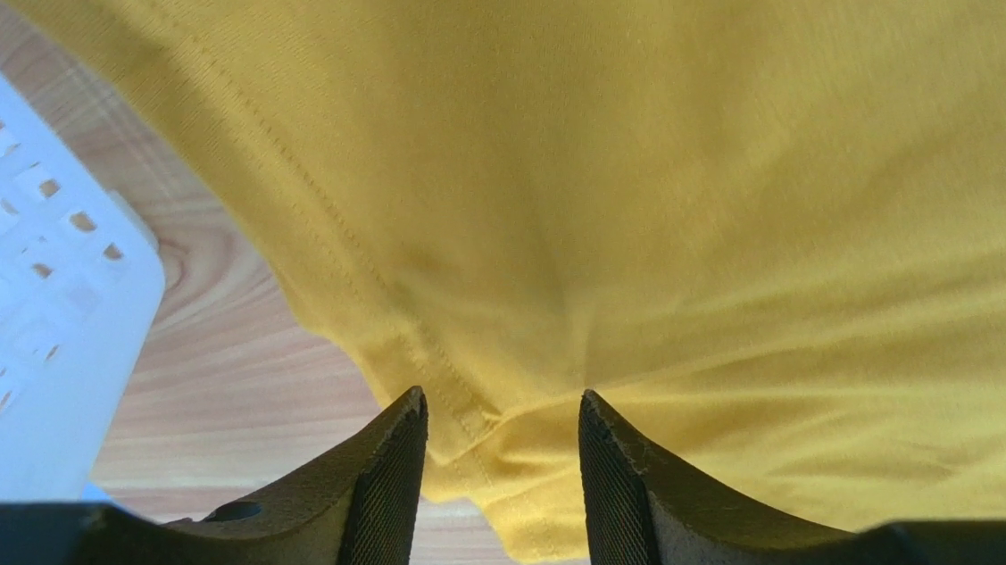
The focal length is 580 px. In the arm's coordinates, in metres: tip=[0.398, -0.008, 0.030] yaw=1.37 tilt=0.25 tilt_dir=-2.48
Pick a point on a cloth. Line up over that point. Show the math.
Cloth: at (696, 206)
Where the gripper would land: (511, 366)
Gap right in the picture ≈ 0.038 m
Gap up in the picture ≈ 0.053 m
Picture right, in the arm's axes = (cos(yaw), sin(yaw)) = (cos(1.37), sin(1.37)) = (0.199, 0.980)
Picture up, in the arm's axes = (-sin(yaw), cos(yaw)) = (-0.980, 0.199)
Move = gap right × picture right + gap up × picture up = 0.038 × (0.199, 0.980) + 0.053 × (-0.980, 0.199) = (-0.044, 0.048) m
Goal = tip + move = (0.398, -0.008) + (-0.044, 0.048) = (0.354, 0.040) m
Distance to move = √((-0.044)² + 0.048²) = 0.065 m
Lined up before moving (within 0.02 m)? 0.065 ≥ 0.02, so no
